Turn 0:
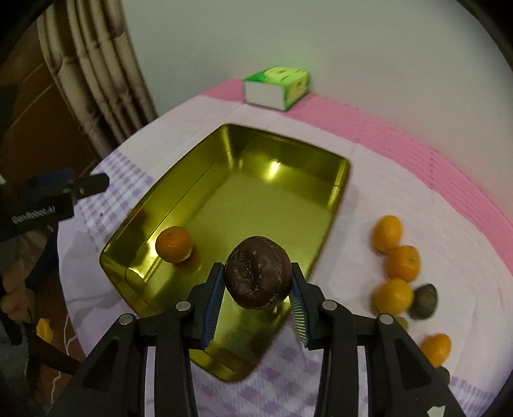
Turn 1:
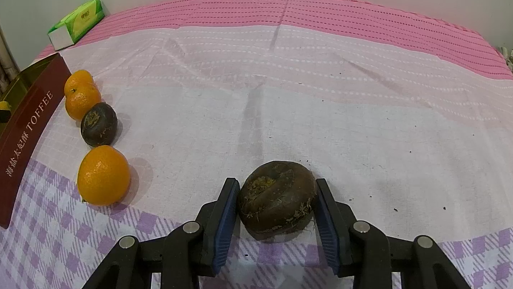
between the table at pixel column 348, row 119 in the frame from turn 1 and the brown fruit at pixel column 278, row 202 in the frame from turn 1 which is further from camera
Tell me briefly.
I think the table.
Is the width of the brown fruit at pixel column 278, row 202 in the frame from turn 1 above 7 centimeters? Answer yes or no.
No
